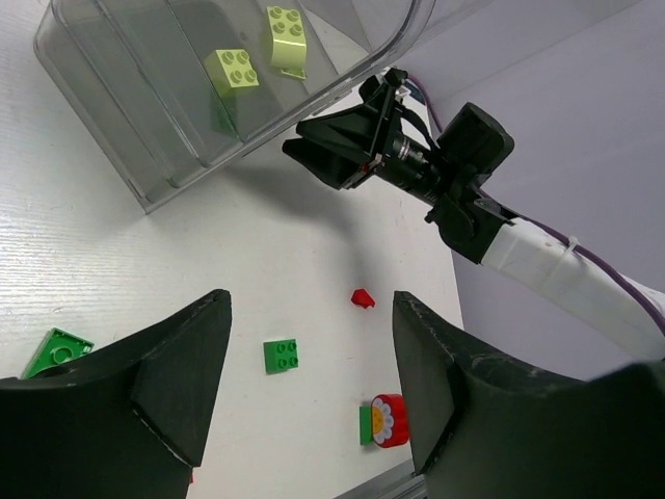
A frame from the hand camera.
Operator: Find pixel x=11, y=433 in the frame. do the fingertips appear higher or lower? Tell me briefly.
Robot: The fingertips are higher in the frame.
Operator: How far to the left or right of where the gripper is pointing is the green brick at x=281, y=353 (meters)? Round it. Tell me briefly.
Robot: Something like 0.04 m left.
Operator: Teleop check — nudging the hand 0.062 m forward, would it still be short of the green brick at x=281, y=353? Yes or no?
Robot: yes
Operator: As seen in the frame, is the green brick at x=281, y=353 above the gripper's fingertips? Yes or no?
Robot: No.
